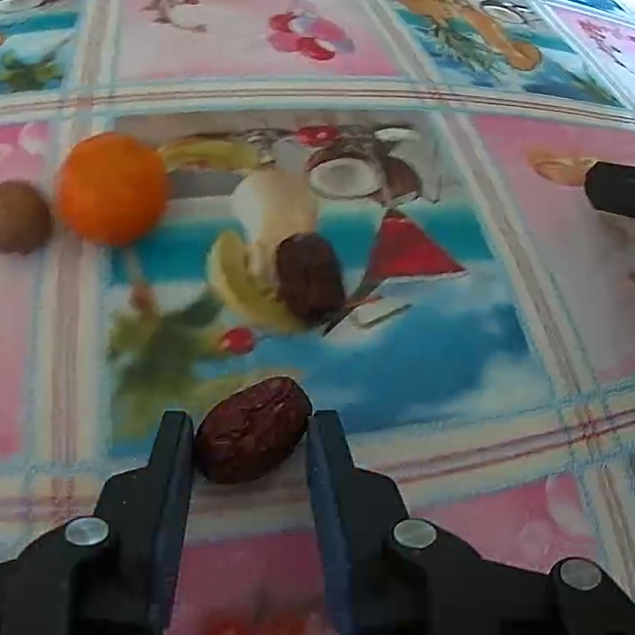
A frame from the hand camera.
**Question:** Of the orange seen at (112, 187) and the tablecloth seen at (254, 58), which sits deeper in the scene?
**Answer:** tablecloth

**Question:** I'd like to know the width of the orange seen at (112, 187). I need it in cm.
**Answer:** 3.2

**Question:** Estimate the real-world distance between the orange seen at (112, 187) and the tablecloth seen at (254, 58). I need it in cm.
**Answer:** 11.2

